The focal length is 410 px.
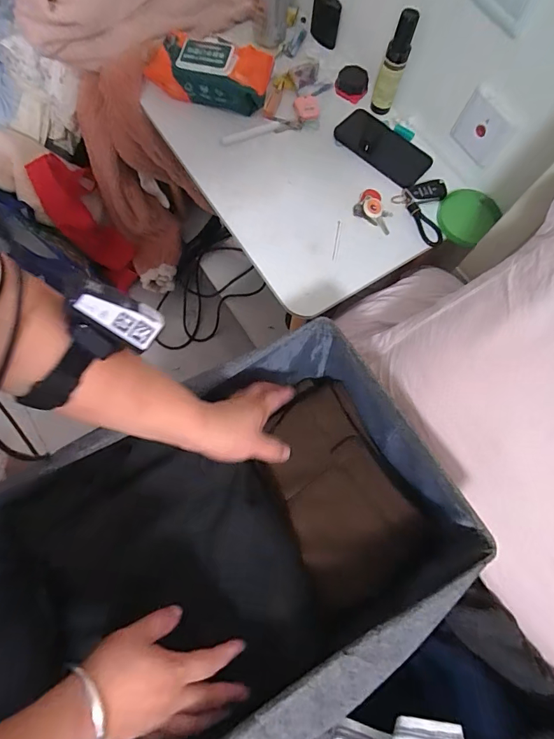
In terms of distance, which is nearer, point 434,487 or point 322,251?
point 434,487

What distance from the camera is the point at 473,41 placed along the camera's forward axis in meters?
0.589

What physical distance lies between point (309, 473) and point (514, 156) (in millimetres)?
555

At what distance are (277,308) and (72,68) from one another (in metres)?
0.651

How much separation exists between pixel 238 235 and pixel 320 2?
485 mm

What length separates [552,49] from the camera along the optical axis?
59.4 centimetres

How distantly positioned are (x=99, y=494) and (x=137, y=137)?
0.667m

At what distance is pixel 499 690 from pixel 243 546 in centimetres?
29.7

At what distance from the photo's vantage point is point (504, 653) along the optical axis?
17.20 inches

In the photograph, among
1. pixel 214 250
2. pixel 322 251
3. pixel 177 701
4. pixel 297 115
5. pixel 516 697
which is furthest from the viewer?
pixel 214 250

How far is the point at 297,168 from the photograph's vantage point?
680 millimetres

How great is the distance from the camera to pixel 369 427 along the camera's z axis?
518 millimetres

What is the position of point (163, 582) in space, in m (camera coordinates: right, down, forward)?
(-0.126, 0.236, 0.466)

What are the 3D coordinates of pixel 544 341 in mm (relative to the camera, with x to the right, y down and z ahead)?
(264, -29, 402)

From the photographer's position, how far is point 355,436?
51.1cm

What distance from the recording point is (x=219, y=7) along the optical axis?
2.512 ft

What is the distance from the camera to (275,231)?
0.634 meters

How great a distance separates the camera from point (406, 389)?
1.583 feet

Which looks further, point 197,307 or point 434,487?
point 197,307

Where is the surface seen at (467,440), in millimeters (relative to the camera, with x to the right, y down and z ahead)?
(210, 77, 453)

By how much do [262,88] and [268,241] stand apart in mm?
269

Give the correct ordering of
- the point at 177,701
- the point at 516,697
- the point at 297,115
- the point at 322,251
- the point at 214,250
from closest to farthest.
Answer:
the point at 177,701 < the point at 516,697 < the point at 322,251 < the point at 297,115 < the point at 214,250
